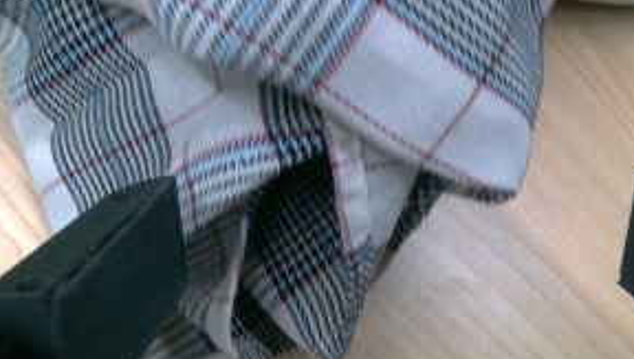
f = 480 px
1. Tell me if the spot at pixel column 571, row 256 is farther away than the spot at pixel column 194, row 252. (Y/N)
Y.
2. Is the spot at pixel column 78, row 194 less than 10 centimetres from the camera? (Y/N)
N.
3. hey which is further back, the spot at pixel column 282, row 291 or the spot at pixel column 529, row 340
The spot at pixel column 529, row 340.
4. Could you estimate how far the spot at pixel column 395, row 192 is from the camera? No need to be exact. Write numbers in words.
Eleven centimetres.
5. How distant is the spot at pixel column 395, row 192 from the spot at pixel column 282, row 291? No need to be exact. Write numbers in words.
Four centimetres.
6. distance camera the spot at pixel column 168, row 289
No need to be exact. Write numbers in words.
Eight centimetres.
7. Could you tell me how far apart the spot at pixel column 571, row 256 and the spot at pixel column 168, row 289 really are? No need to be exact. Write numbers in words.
Sixteen centimetres.
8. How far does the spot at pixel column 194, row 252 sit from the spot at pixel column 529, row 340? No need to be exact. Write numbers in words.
Thirteen centimetres.
